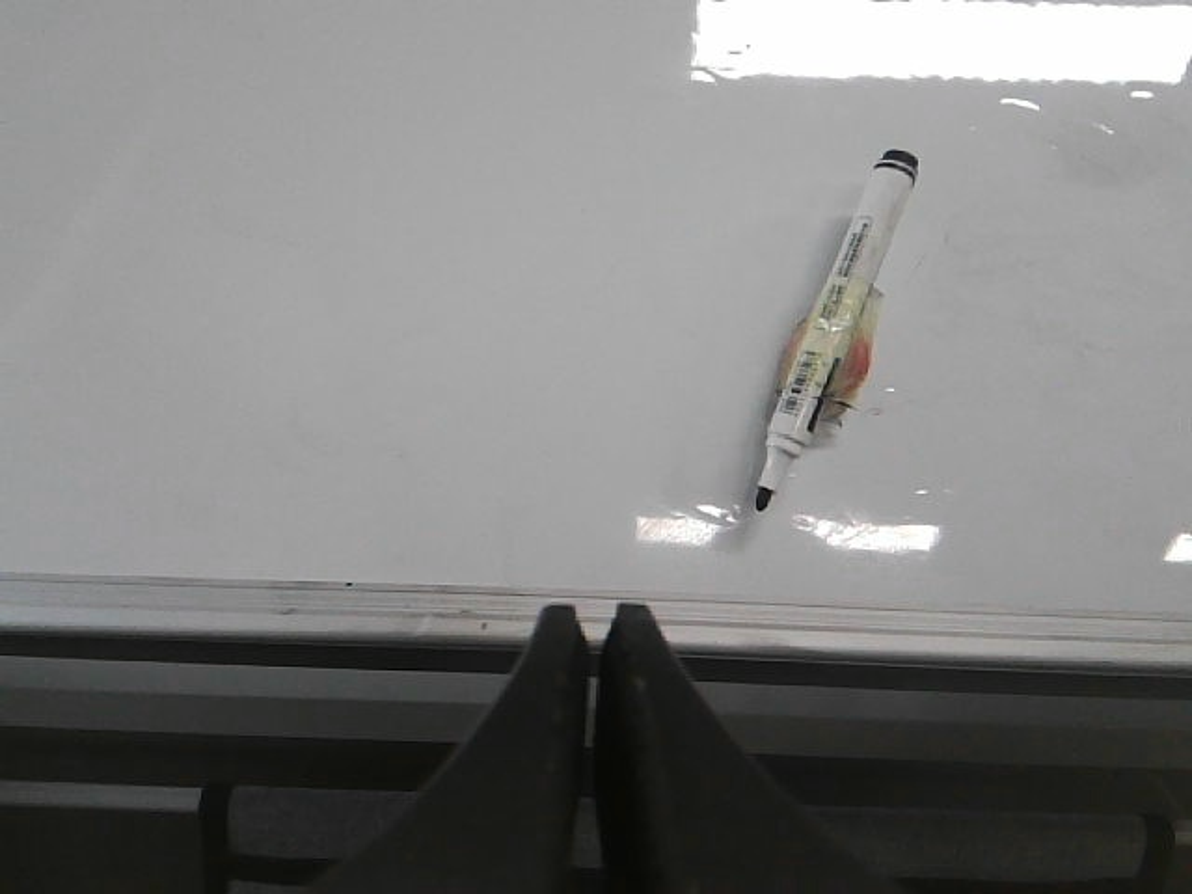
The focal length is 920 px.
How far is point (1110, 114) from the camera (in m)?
0.360
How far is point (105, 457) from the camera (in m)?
0.323
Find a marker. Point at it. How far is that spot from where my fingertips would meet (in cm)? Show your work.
Where the fingertips would meet: pixel (594, 670), depth ~ 11.6 cm
Marker: pixel (839, 308), depth ~ 31.8 cm
Ahead = object depth - fingertip depth = 31.8 - 11.6 = 20.2 cm
Right of the fingertips ~ 8.4 cm
Down from the fingertips ~ -6.8 cm
Total distance = sqrt(ahead**2 + right**2 + down**2) = sqrt(20.2**2 + 8.4**2 + (-6.8)**2) = 22.9 cm
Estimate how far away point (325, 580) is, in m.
0.317
